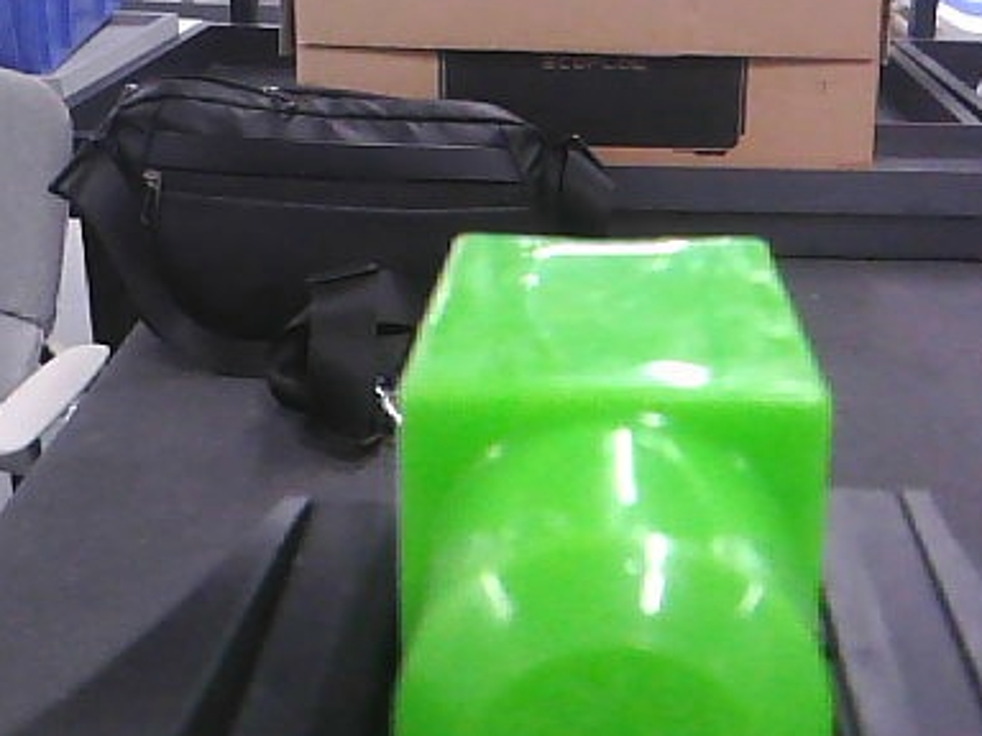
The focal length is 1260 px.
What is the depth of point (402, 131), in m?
0.843
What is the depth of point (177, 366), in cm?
81.5
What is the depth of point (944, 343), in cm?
86.9
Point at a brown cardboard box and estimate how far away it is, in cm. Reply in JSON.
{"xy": [676, 24], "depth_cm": 96.4}
